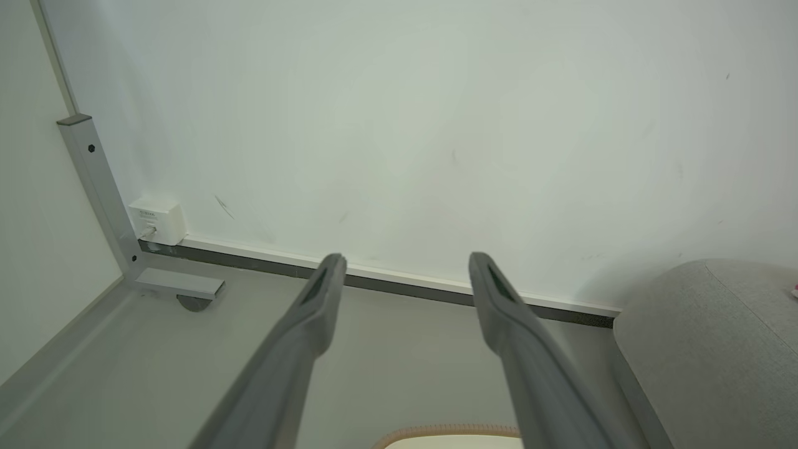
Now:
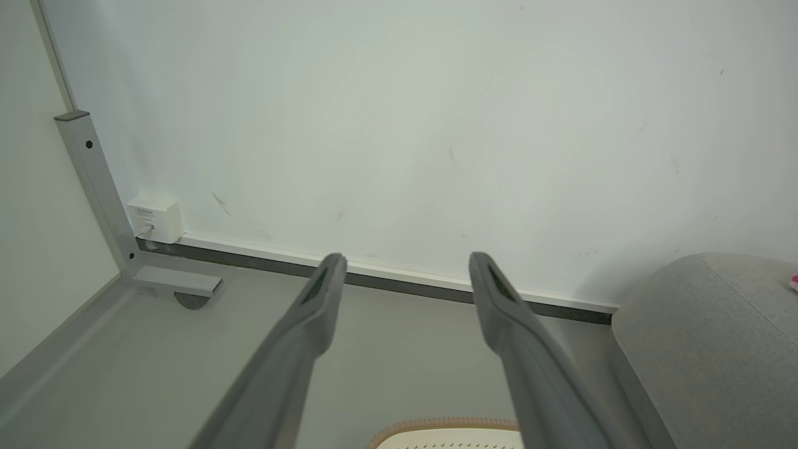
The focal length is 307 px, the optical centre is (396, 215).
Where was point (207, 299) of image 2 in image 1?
[209, 302]
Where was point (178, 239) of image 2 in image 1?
[180, 241]
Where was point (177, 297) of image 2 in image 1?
[180, 300]
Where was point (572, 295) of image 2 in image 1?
[574, 299]
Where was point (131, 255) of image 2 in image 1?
[133, 258]
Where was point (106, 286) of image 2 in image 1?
[109, 288]
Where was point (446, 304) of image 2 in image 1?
[447, 307]
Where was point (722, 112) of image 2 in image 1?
[727, 117]
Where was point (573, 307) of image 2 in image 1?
[574, 311]
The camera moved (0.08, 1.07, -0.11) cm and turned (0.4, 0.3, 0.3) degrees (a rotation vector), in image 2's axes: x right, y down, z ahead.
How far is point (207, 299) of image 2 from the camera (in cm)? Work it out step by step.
Same point in image 1: (209, 302)
Lens distortion: small
With the camera's turn undone = (209, 302) rotated by (-0.4, -0.3, -0.3) degrees = (207, 306)
Disparity in y = 306 - 299 = 7 px, too small to triangulate
Depth by eye: about 60.1 cm
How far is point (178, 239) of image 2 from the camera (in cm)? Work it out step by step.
Same point in image 1: (180, 241)
Lens distortion: small
With the camera's turn undone = (180, 241) rotated by (-0.4, -0.3, -0.3) degrees = (178, 244)
Disparity in y = 244 - 239 = 5 px, too small to triangulate
Depth by eye: about 66.7 cm
